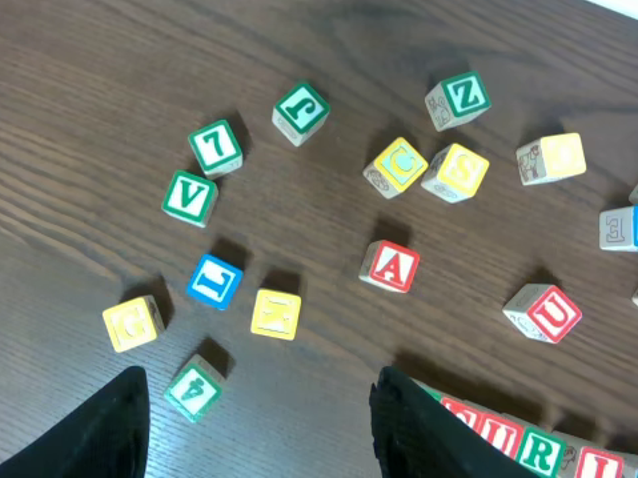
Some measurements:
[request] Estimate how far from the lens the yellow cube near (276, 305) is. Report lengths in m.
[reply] roughly 0.296 meters
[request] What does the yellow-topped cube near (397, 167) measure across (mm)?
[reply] roughly 39 millimeters
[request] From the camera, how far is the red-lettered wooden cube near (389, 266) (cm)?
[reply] roughly 30.0 centimeters
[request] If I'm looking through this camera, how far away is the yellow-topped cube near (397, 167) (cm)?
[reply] roughly 30.5 centimeters
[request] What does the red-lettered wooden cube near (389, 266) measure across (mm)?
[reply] roughly 34 millimeters
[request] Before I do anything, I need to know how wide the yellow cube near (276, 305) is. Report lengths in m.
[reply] roughly 0.029 meters
